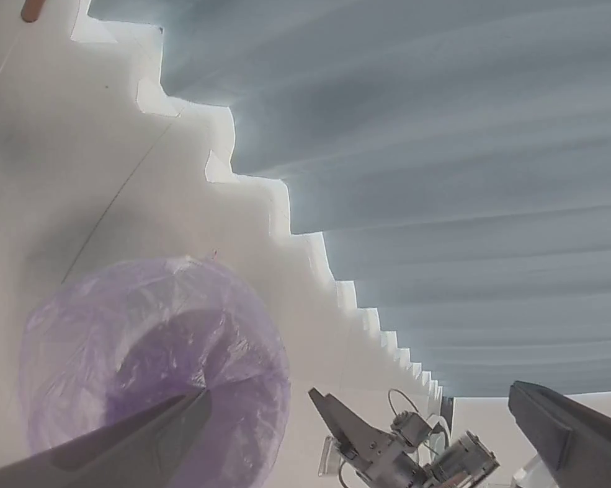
> Which is the more faraway one, point (337, 370) or point (404, 403)?
a: point (404, 403)
b: point (337, 370)
a
> Measure point (151, 114) to point (321, 439), straight line.
a: 55 inches
b: 23 inches
c: 36 inches
c
> What's the spatial distance between point (486, 321) and point (337, 370)?
a: 6 inches
b: 20 inches
c: 37 inches
d: 11 inches
b
> State how much farther from the camera point (321, 439) is than point (151, 114).
a: 9 inches
b: 12 inches
b
